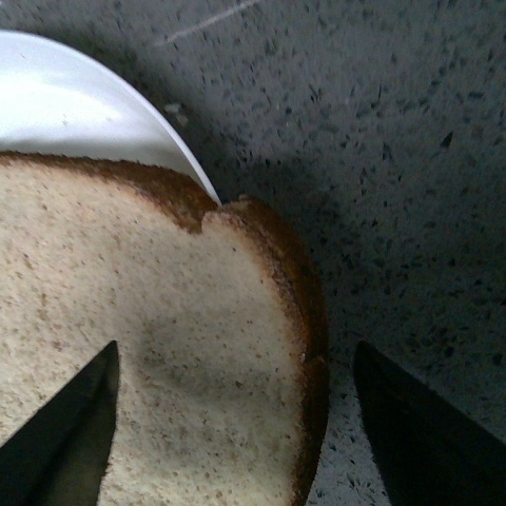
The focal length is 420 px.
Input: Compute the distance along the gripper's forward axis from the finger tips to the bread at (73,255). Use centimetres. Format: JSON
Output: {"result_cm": 2.5}
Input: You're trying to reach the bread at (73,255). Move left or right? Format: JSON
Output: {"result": "left"}
